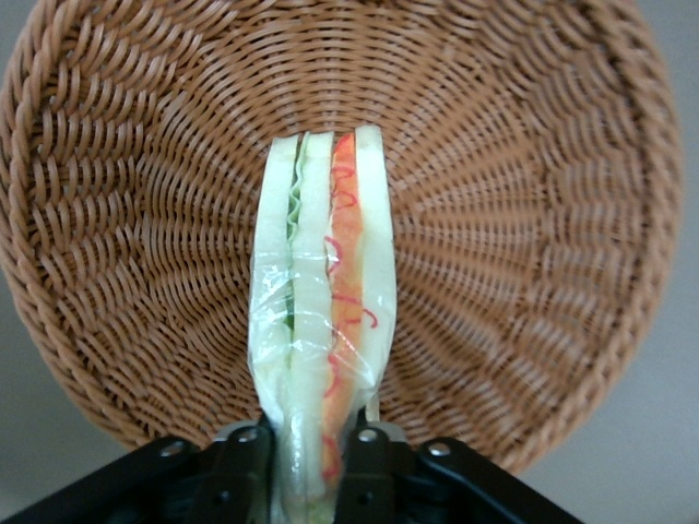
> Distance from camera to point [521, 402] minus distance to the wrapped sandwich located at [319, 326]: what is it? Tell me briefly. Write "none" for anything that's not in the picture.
By about 7.4 cm.
